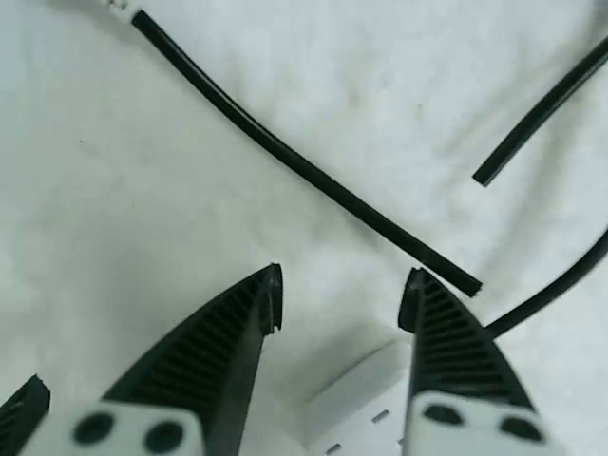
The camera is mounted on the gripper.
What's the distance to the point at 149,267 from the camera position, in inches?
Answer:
Roughly 6.8 in from the viewpoint.
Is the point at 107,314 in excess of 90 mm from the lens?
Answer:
yes
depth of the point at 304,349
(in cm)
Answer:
The camera is 16.9 cm from the point at 304,349.
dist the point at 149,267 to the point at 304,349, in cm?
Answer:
Looks like 7.0 cm.
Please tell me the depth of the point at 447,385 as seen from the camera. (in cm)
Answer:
About 8.5 cm from the camera.
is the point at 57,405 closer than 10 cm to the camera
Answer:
no
